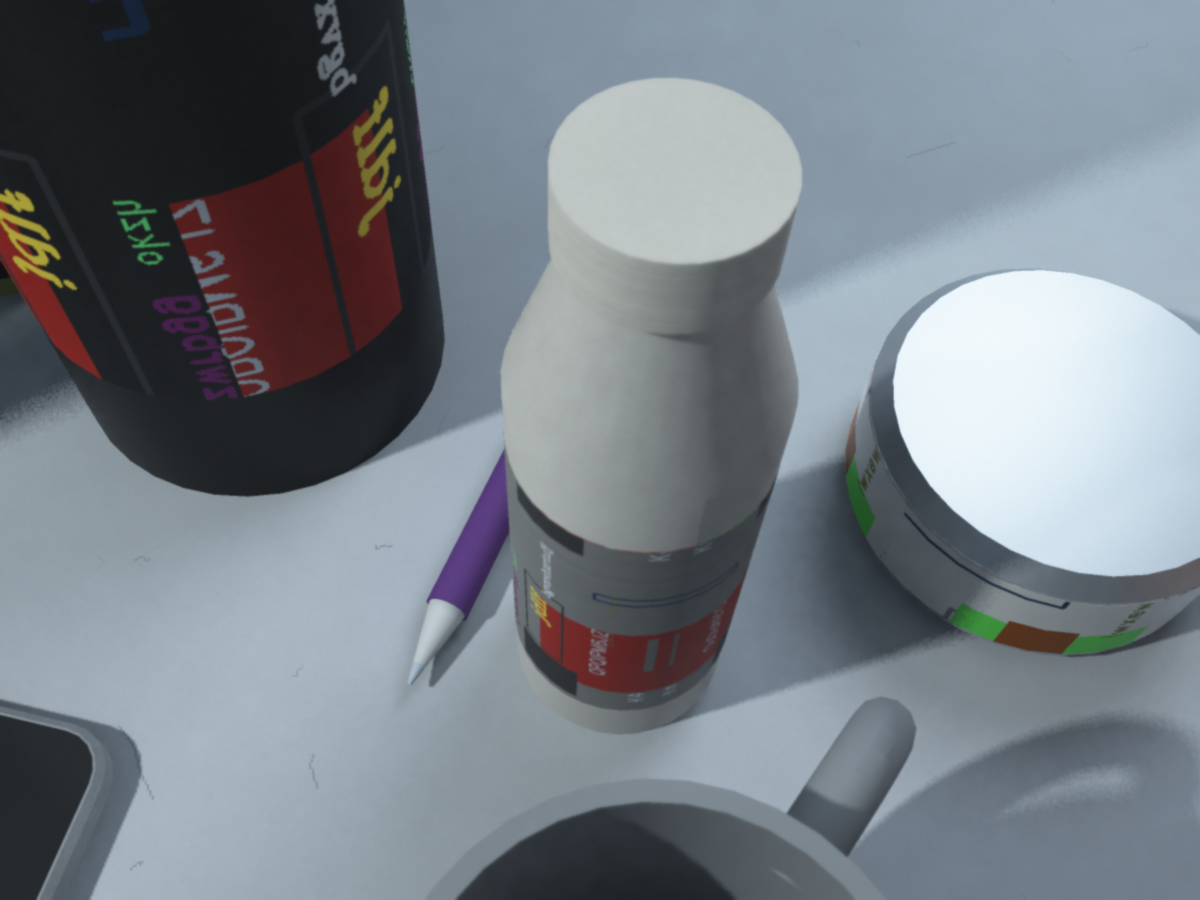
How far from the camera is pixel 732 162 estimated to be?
0.468 feet

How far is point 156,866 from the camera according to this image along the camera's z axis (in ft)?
0.769

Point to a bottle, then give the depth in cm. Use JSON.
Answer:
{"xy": [648, 397], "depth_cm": 15.5}

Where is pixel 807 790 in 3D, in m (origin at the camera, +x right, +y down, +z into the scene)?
(0.029, 0.047, 0.168)

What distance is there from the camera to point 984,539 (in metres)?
0.239

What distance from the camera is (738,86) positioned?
0.354 metres

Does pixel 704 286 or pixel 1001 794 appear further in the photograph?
pixel 1001 794

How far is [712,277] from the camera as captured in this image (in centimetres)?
13.7

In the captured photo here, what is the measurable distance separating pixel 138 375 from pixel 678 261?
14.4cm

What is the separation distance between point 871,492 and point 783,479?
0.027 meters

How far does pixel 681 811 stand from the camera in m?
0.156

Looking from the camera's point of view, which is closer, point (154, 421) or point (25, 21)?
point (25, 21)

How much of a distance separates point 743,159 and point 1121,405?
14.9 centimetres

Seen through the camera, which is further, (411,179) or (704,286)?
(411,179)

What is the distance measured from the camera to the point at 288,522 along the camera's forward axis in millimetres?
274

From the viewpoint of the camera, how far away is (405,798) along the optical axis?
0.796 feet

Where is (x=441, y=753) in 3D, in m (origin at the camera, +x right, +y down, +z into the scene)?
(-0.033, 0.062, 0.248)

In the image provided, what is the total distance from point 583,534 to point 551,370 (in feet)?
0.097
